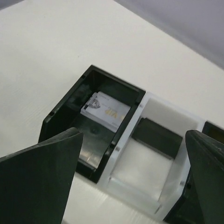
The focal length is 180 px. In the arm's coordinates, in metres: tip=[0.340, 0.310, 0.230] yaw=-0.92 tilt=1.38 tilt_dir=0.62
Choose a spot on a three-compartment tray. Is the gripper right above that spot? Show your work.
Three-compartment tray: at (128, 122)
Going straight down, the gripper lands at: (116, 177)
Offset right in the image ≈ 0.010 m
Offset up in the image ≈ 0.076 m
Image right, in the arm's axes = (cos(yaw), sin(yaw)) = (cos(-0.92), sin(-0.92)) = (0.606, -0.796)
Image up, in the arm's axes = (-sin(yaw), cos(yaw)) = (0.796, 0.606)
Move = offset right × image right + offset up × image up = 0.010 × (0.606, -0.796) + 0.076 × (0.796, 0.606) = (0.067, 0.038) m
New position = tip + move = (0.340, 0.310) + (0.067, 0.038) = (0.407, 0.348) m
Length of the move = √(0.067² + 0.038²) = 0.077 m
Lined up (within 0.02 m)? 0.077 ≥ 0.02, so no
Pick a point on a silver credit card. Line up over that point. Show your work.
Silver credit card: at (106, 111)
Going straight down, the gripper lands at: (116, 177)
Offset right in the image ≈ -0.031 m
Offset up in the image ≈ 0.128 m
Image right, in the arm's axes = (cos(yaw), sin(yaw)) = (cos(-0.92), sin(-0.92)) = (0.606, -0.796)
Image up, in the arm's axes = (-sin(yaw), cos(yaw)) = (0.796, 0.606)
Move = offset right × image right + offset up × image up = -0.031 × (0.606, -0.796) + 0.128 × (0.796, 0.606) = (0.083, 0.102) m
New position = tip + move = (0.340, 0.310) + (0.083, 0.102) = (0.423, 0.412) m
Length of the move = √(0.083² + 0.102²) = 0.132 m
Lined up before moving (within 0.02 m)? 0.132 ≥ 0.02, so no
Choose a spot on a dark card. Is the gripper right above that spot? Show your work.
Dark card: at (156, 137)
Going straight down, the gripper lands at: (116, 177)
Offset right in the image ≈ 0.076 m
Offset up in the image ≈ 0.079 m
Image right, in the arm's axes = (cos(yaw), sin(yaw)) = (cos(-0.92), sin(-0.92)) = (0.606, -0.796)
Image up, in the arm's axes = (-sin(yaw), cos(yaw)) = (0.796, 0.606)
Move = offset right × image right + offset up × image up = 0.076 × (0.606, -0.796) + 0.079 × (0.796, 0.606) = (0.109, -0.013) m
New position = tip + move = (0.340, 0.310) + (0.109, -0.013) = (0.449, 0.297) m
Length of the move = √(0.109² + (-0.013)²) = 0.110 m
Lined up (within 0.02 m)? 0.110 ≥ 0.02, so no
